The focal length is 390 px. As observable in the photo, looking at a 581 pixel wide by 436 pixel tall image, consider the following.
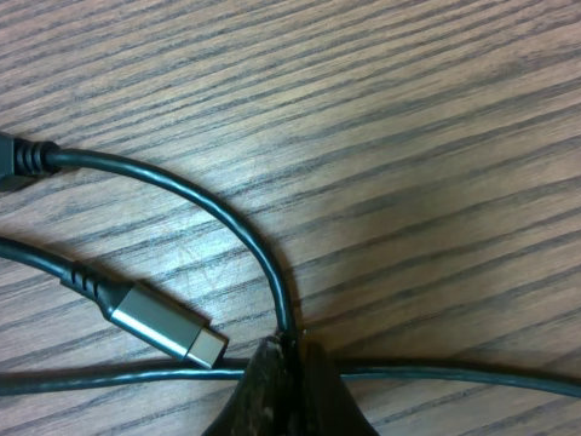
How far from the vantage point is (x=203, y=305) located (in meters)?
0.11

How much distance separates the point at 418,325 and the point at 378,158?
0.152ft

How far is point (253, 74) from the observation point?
4.25 inches

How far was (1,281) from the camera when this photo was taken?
108mm

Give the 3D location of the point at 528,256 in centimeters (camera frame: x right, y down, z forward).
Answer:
(6.5, 1.0, 10.4)

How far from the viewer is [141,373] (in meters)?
0.10

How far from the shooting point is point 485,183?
0.10m

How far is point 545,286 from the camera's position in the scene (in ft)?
0.34

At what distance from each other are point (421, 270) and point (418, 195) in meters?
0.02

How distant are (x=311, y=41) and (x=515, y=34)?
2.22 inches

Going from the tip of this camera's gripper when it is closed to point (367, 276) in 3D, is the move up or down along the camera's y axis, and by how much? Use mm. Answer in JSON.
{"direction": "up", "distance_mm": 19}

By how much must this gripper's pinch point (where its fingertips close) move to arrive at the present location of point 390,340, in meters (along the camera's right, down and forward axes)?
(0.024, -0.001, 0.010)

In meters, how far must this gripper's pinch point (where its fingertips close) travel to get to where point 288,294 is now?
0.02

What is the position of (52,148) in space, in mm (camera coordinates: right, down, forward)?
(-63, -19, 106)

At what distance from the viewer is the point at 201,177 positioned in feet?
0.35

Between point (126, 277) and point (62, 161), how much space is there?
3.5 cm

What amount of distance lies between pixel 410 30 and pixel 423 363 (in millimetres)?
91

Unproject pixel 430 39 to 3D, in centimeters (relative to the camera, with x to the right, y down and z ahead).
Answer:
(3.9, -4.9, 10.7)

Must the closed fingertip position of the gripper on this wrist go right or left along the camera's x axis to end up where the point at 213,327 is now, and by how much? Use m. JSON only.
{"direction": "left", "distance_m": 0.023}

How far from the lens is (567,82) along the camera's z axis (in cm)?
10.5

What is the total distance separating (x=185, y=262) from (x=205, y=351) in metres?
0.02

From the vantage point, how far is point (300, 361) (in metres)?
0.10
